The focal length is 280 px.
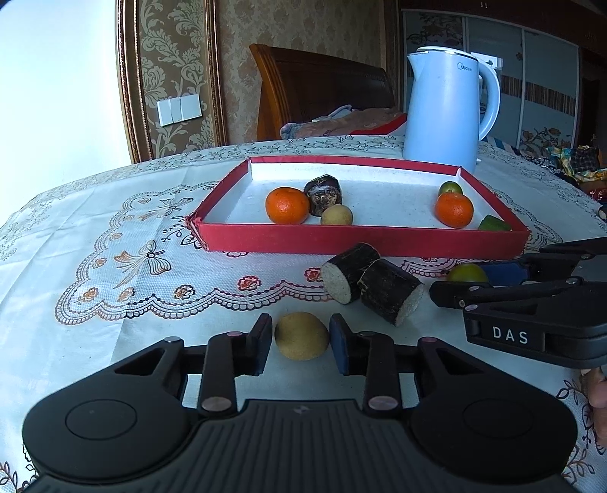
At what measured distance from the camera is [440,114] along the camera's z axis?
40.7 cm

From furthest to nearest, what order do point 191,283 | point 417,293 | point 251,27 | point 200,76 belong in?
1. point 251,27
2. point 200,76
3. point 191,283
4. point 417,293

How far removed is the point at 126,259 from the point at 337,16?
2114 millimetres

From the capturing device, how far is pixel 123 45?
0.561 meters

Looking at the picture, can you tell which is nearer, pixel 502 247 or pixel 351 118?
pixel 502 247

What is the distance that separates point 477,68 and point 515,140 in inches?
131.98

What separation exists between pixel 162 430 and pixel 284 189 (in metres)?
0.251

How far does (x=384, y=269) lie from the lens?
17.7cm

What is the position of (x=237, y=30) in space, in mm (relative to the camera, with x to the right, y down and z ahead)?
(-274, -966, 937)

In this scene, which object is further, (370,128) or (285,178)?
(370,128)

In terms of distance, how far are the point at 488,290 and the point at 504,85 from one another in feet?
12.515

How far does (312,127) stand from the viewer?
1142 millimetres

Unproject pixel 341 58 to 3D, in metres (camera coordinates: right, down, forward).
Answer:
(0.281, -1.319, 1.596)

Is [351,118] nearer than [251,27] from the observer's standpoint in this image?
No

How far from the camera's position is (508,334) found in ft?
0.319

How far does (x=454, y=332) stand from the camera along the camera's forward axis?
0.168 metres

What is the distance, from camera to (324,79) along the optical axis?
142.5cm

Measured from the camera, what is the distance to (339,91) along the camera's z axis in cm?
156.4

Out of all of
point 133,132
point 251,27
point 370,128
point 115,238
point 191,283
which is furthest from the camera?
point 370,128

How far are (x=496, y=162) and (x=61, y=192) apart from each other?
104.7 centimetres

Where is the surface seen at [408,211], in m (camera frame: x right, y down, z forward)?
(0.124, -0.047, 0.309)

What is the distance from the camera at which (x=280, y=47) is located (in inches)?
44.41

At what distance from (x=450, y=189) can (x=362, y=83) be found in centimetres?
197.1
